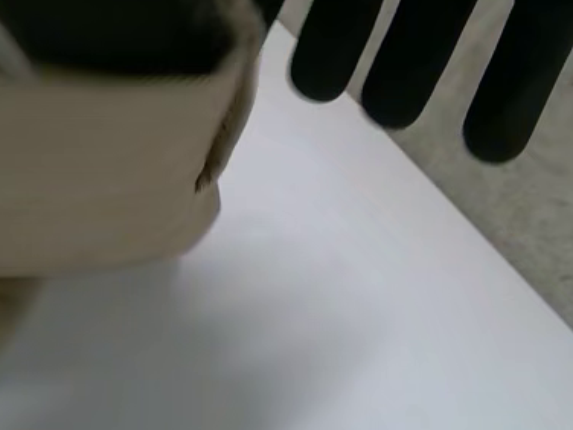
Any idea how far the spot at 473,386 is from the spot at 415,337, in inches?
That's roughly 1.7 in.

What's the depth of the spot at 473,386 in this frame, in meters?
Somewhere near 0.350 m.

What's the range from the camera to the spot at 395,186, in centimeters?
Close to 49.7 cm.

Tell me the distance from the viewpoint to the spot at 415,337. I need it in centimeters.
That's 34.8 cm.

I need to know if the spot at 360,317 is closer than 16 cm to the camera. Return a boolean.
False

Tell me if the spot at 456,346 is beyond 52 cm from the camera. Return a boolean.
False

